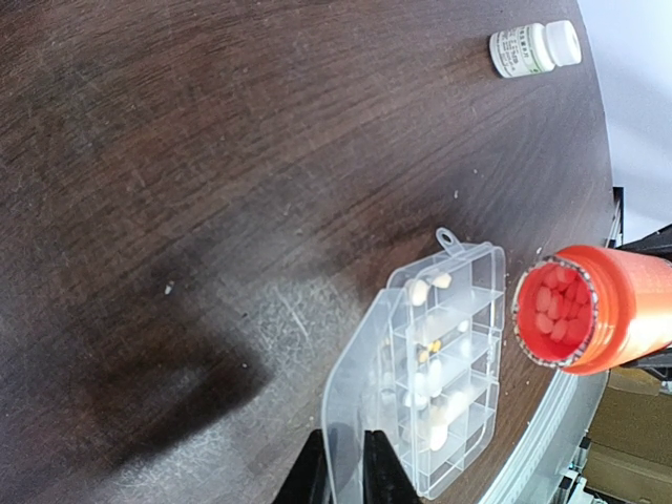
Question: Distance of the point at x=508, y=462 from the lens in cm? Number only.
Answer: 28.4

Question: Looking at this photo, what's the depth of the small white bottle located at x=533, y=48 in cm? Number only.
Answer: 15.0

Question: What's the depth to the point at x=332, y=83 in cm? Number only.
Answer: 10.9

